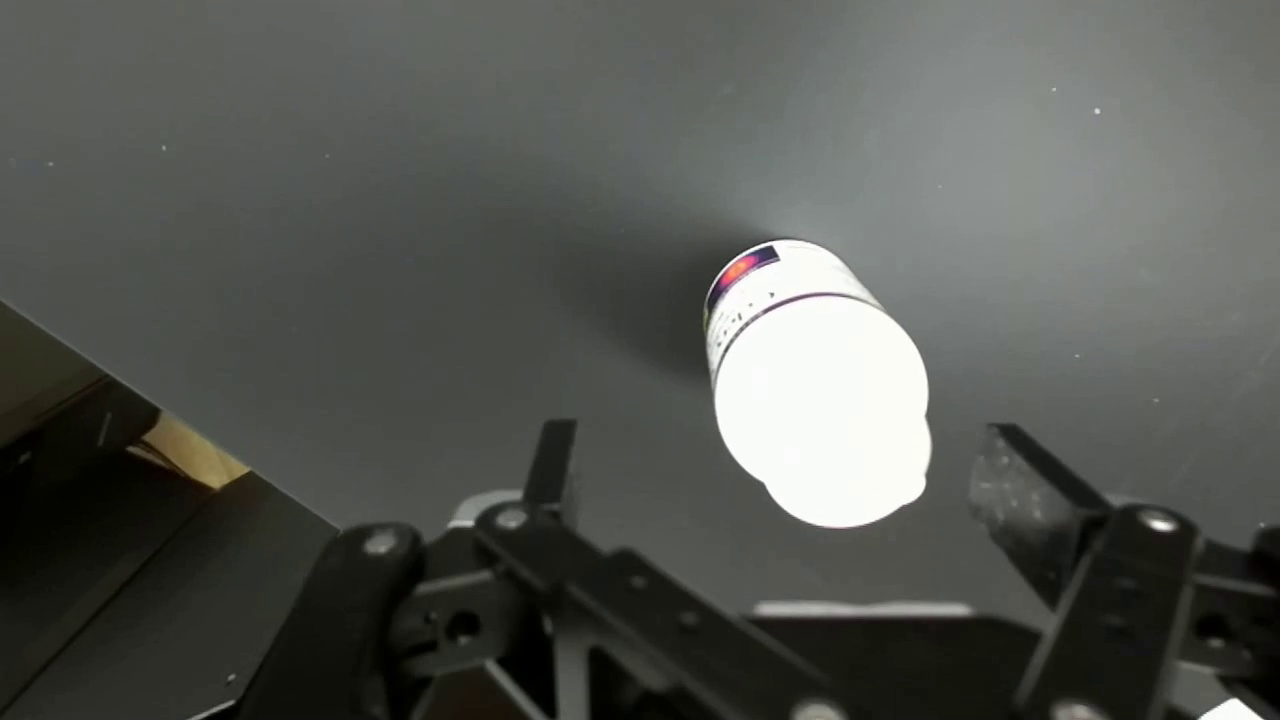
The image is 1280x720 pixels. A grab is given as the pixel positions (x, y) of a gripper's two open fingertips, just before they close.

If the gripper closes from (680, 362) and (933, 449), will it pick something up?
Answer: Yes

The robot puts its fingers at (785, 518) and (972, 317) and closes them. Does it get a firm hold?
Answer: No

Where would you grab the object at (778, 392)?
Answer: [[740, 494], [912, 278]]

